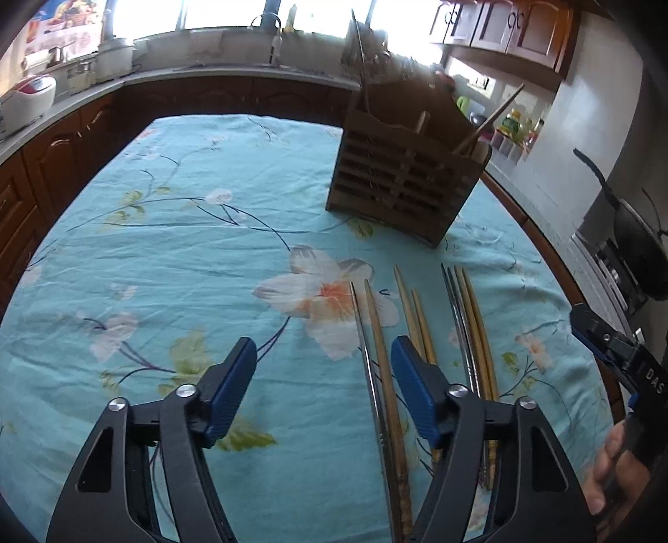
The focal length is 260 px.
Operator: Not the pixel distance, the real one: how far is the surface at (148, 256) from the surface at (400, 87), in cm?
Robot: About 30.4 centimeters.
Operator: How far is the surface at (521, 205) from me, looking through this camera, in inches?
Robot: About 17.7 inches.
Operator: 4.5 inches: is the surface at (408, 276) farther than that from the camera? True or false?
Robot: True.
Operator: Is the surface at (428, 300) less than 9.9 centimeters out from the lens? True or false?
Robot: False.
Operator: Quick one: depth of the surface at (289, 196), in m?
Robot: About 0.286 meters.
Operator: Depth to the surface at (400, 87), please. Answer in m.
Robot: About 0.218 meters.
